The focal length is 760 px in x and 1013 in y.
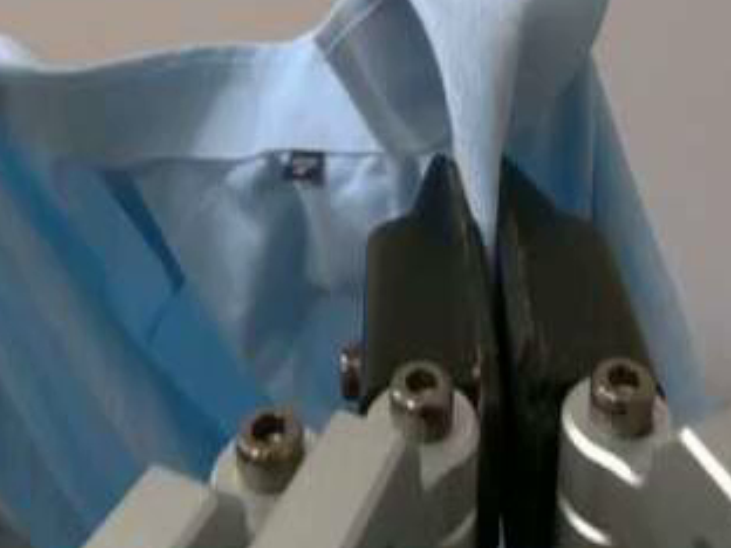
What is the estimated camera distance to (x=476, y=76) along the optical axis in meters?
0.131

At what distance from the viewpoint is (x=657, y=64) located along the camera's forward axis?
2.060 ft

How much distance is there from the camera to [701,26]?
59.8 cm

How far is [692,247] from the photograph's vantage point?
673 mm

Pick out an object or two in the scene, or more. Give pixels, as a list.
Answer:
- shirt (242, 186)

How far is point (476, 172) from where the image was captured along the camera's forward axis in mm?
125

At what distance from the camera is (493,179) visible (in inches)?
4.92
